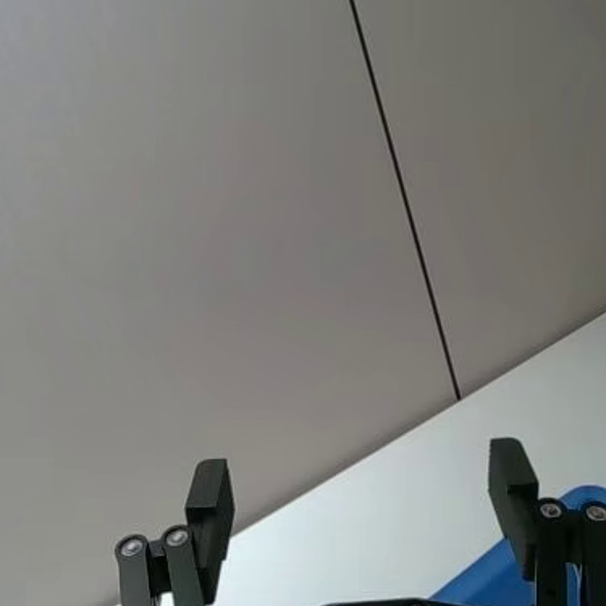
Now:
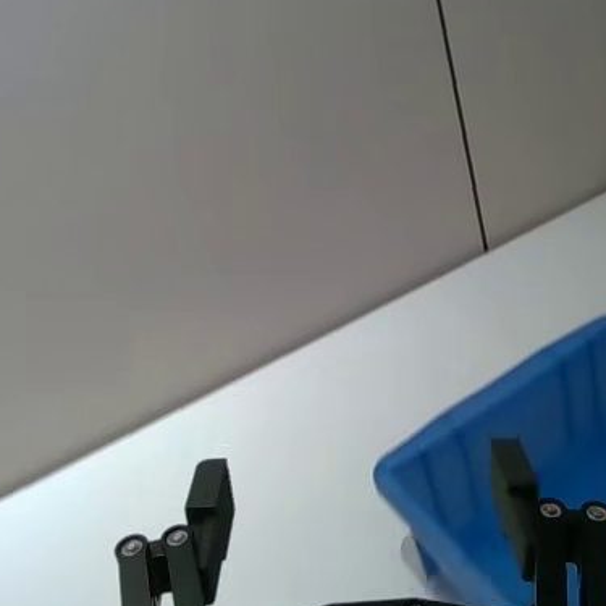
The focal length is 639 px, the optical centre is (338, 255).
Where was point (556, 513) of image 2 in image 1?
on the gripper
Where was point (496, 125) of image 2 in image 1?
[459, 274]
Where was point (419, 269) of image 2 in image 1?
[390, 422]
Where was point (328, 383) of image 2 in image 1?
[298, 560]
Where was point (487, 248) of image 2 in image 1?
[459, 395]
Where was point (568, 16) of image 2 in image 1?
[519, 169]
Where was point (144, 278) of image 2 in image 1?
[101, 452]
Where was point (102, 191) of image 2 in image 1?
[58, 365]
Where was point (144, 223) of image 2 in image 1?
[102, 395]
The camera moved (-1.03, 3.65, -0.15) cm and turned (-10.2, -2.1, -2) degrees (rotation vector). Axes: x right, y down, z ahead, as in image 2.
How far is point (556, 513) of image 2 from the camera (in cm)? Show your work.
Same point in image 1: it moves with the camera, so can't triangulate
Estimated depth ~ 14.9 cm
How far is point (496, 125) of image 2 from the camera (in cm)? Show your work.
Same point in image 1: (459, 274)
Lens distortion: small
Corrected for the turn = (459, 274) rotated by (10.2, 2.1, 2) degrees = (486, 164)
Parallax in y = 164 - 125 = 39 px
Pixels from centre = 164 - 255 = -91 px
Depth = (focal length * move down - pixels from centre * move ahead) / parallax = (639 * 3.65 - (-91) * (-0.15)) / 39 = (2332.35 - 13.65) / 39 = 2318.7 / 39 = 59.5 cm
